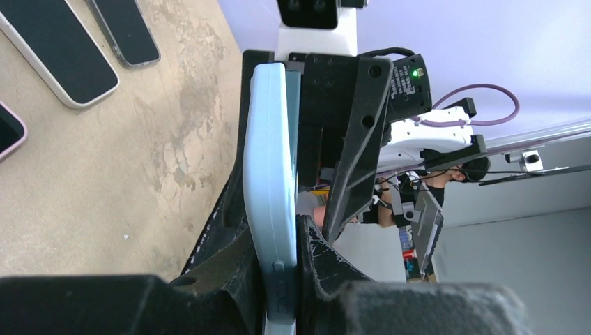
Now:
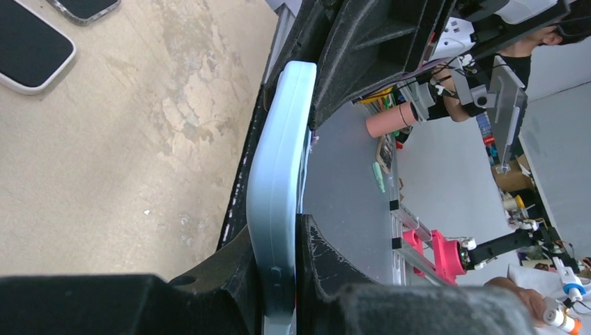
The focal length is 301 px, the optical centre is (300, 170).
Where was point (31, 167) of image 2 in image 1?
[49, 167]
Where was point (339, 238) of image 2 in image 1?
hidden
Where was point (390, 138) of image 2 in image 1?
hidden
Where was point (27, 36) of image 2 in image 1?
[89, 65]
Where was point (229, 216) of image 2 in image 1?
[191, 261]
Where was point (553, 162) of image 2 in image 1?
hidden
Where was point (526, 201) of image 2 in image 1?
hidden
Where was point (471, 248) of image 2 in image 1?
out of view
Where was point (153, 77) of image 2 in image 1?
[164, 123]
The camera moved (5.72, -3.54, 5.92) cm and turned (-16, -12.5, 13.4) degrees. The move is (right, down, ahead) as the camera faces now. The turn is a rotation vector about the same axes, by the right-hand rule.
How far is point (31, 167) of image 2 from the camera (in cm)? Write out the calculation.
Match in image 1: (49, 167)
Lens distortion: small
With the camera's turn undone = (49, 167) rotated by (16, 12.5, -13.4) degrees = (137, 133)
Parallax in x = 137 - 31 = 106 px
Pixels from centre = 137 - 300 = -163 px
Depth = (focal length * move right - pixels from centre * move ahead) / parallax = (301 * 5.72 - (-163) * 5.92) / 106 = (1721.72 - (-964.96)) / 106 = 2686.68 / 106 = 25.3 cm
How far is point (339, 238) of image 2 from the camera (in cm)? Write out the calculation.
Match in image 1: hidden, so can't triangulate
Depth ~ 59.4 cm
